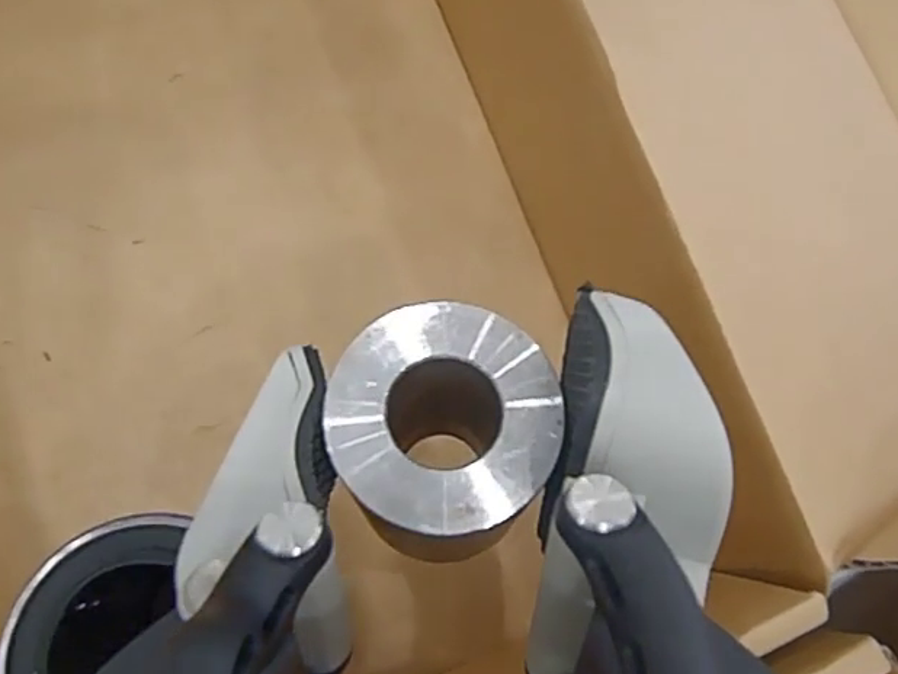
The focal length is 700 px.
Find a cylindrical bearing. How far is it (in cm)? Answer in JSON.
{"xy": [443, 365], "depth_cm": 11.7}
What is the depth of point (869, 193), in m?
0.242
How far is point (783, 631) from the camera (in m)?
0.144
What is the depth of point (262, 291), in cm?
21.0
